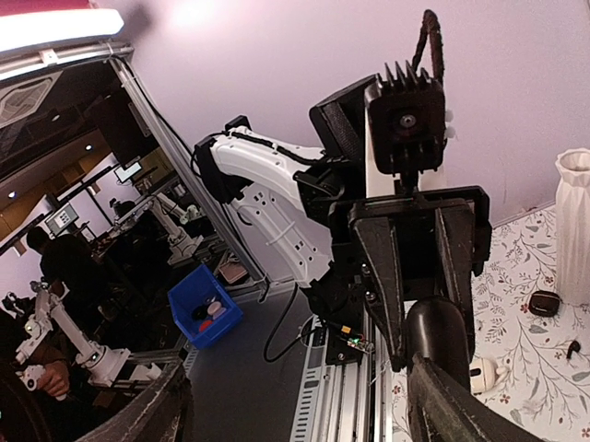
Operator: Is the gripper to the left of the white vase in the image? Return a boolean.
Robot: true
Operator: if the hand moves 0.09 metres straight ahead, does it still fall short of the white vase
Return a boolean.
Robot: true
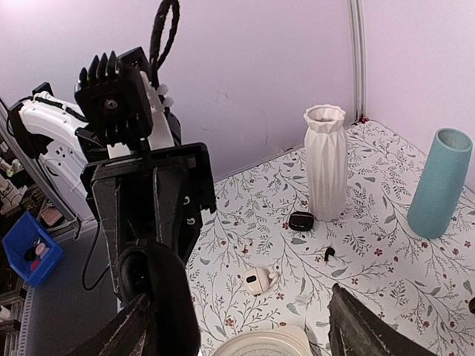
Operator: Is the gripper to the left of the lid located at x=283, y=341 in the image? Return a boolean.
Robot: true
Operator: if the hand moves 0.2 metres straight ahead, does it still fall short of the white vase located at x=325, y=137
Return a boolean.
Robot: true
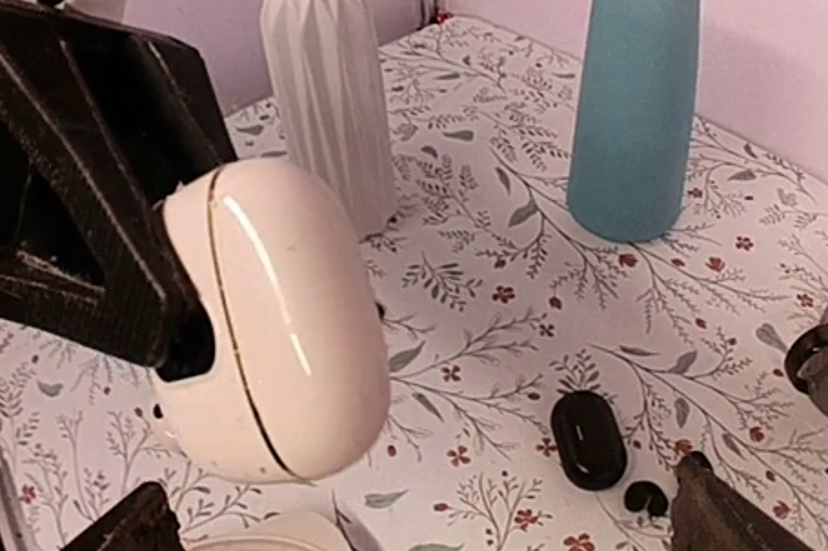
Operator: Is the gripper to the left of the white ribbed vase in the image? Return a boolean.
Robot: false
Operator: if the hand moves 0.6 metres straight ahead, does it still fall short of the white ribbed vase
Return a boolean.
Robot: false
